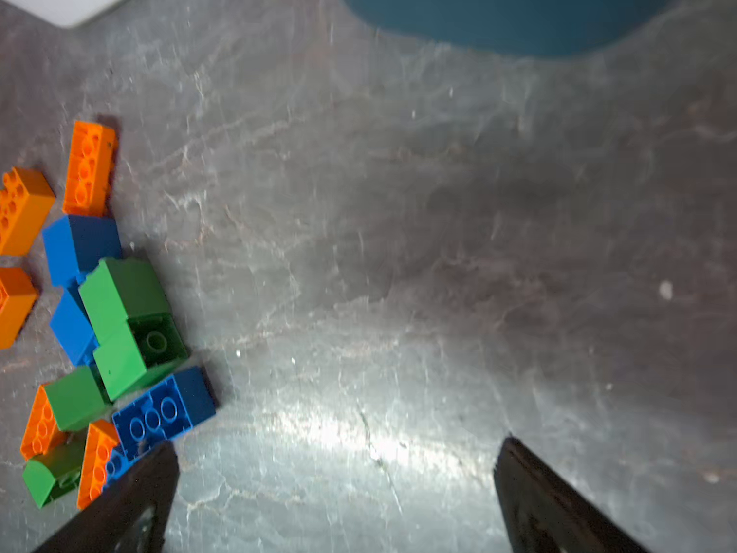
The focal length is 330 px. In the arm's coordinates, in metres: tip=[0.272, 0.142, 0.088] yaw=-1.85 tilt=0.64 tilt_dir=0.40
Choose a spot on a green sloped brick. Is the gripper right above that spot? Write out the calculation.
Green sloped brick: pixel (121, 292)
Going straight down, the gripper lands at: (394, 384)
Gap right in the picture ≈ -0.159 m
Gap up in the picture ≈ 0.042 m
Picture right, in the arm's axes = (cos(yaw), sin(yaw)) = (cos(-1.85), sin(-1.85)) = (-0.276, -0.961)
Picture up, in the arm's axes = (-sin(yaw), cos(yaw)) = (0.961, -0.276)
Move = gap right × picture right + gap up × picture up = -0.159 × (-0.276, -0.961) + 0.042 × (0.961, -0.276) = (0.084, 0.141) m
Goal = tip + move = (0.272, 0.142) + (0.084, 0.141) = (0.356, 0.283) m
Distance to move = √(0.084² + 0.141²) = 0.164 m
Lined up (within 0.02 m)? 0.164 ≥ 0.02, so no
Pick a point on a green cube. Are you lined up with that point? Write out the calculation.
Green cube: pixel (53, 470)
Going straight down, the gripper lands at: (394, 384)
Gap right in the picture ≈ -0.234 m
Gap up in the picture ≈ -0.076 m
Picture right, in the arm's axes = (cos(yaw), sin(yaw)) = (cos(-1.85), sin(-1.85)) = (-0.276, -0.961)
Picture up, in the arm's axes = (-sin(yaw), cos(yaw)) = (0.961, -0.276)
Move = gap right × picture right + gap up × picture up = -0.234 × (-0.276, -0.961) + (-0.076) × (0.961, -0.276) = (-0.008, 0.246) m
Goal = tip + move = (0.272, 0.142) + (-0.008, 0.246) = (0.264, 0.388) m
Distance to move = √((-0.008)² + 0.246²) = 0.246 m
Lined up (within 0.02 m)? 0.246 ≥ 0.02, so no
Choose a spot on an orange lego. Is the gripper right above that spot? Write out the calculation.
Orange lego: pixel (14, 221)
Going straight down, the gripper lands at: (394, 384)
Gap right in the picture ≈ -0.300 m
Gap up in the picture ≈ 0.094 m
Picture right, in the arm's axes = (cos(yaw), sin(yaw)) = (cos(-1.85), sin(-1.85)) = (-0.276, -0.961)
Picture up, in the arm's axes = (-sin(yaw), cos(yaw)) = (0.961, -0.276)
Move = gap right × picture right + gap up × picture up = -0.300 × (-0.276, -0.961) + 0.094 × (0.961, -0.276) = (0.173, 0.262) m
Goal = tip + move = (0.272, 0.142) + (0.173, 0.262) = (0.445, 0.404) m
Distance to move = √(0.173² + 0.262²) = 0.314 m
Lined up (within 0.02 m)? 0.314 ≥ 0.02, so no
